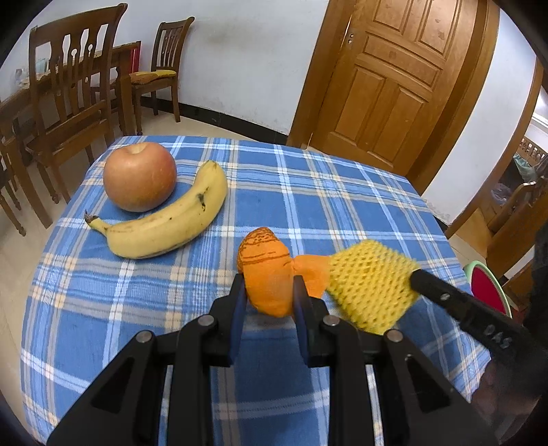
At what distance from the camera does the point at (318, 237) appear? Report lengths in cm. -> Approx. 20.9 centimeters
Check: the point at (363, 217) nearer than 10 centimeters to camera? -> No
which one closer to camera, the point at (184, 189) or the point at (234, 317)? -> The point at (234, 317)
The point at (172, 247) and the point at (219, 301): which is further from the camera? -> The point at (172, 247)
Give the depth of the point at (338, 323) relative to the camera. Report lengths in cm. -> Approx. 7.5 centimeters
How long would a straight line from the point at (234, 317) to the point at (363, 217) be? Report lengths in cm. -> Approx. 21.8 centimeters
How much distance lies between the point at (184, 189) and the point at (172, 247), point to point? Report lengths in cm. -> Approx. 8.1 centimeters
